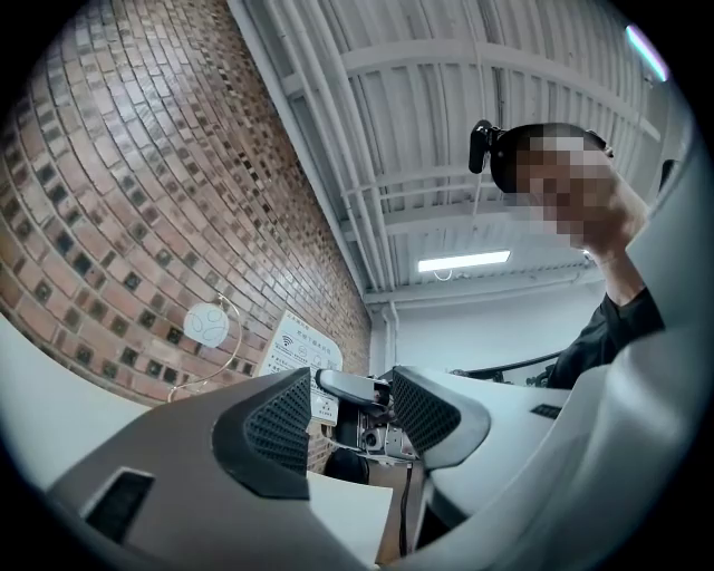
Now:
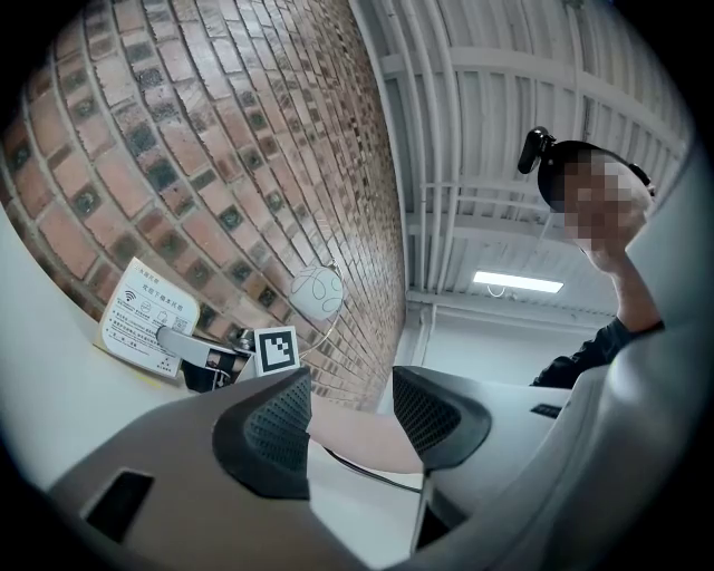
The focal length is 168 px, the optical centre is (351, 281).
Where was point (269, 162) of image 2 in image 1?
[153, 227]
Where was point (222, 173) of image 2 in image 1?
[119, 250]
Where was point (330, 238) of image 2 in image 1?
[229, 271]
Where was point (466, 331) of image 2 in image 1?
[431, 319]
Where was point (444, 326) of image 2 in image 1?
[407, 319]
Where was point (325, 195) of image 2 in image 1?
[215, 236]
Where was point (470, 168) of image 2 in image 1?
[390, 166]
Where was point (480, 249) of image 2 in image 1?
[421, 239]
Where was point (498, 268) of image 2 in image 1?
[443, 252]
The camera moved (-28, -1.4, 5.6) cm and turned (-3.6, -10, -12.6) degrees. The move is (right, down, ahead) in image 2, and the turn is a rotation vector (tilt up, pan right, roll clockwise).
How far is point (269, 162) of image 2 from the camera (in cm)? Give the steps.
Match in image 1: (153, 227)
Lens distortion: too large to triangulate
Depth by eye ≈ 33.1 cm
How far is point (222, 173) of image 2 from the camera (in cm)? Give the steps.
Match in image 1: (119, 250)
Lens distortion: too large to triangulate
Depth by eye ≈ 24.7 cm
